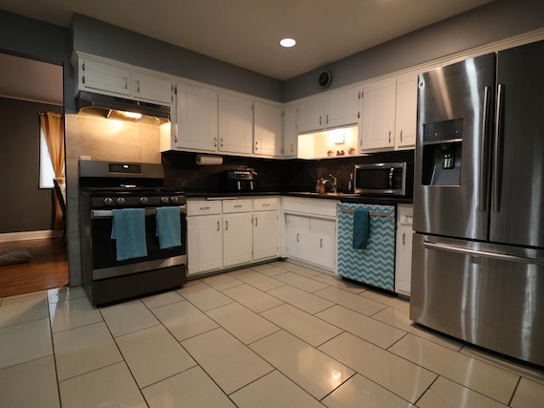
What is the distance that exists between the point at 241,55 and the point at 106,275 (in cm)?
269

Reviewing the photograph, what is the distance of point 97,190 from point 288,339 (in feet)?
6.41

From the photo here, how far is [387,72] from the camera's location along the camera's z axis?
3.04 m

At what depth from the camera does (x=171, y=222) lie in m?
2.83

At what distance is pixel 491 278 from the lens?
70.8 inches

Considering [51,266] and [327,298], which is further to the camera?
[51,266]

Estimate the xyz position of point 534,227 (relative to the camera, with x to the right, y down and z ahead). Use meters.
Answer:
(1.48, 0.13, 1.64)

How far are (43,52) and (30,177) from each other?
3.62 m

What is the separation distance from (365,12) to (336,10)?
0.86ft

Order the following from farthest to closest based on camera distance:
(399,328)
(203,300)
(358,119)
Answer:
(358,119) → (203,300) → (399,328)

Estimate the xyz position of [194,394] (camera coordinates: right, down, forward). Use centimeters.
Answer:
(-38, 94, 150)

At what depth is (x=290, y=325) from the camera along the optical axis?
7.24 feet

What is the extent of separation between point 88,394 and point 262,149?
3.11m

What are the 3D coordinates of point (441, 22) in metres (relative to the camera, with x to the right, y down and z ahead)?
(1.50, -1.61, 2.61)

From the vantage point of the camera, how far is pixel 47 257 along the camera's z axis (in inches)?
167

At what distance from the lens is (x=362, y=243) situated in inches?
112

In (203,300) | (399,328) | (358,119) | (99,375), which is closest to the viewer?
(99,375)

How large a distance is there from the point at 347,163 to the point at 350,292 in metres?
1.67

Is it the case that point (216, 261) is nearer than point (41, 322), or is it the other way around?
point (41, 322)

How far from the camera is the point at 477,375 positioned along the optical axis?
1623 mm

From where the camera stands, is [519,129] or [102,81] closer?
[519,129]

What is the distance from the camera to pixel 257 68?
3830 millimetres

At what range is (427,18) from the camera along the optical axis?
8.50 ft
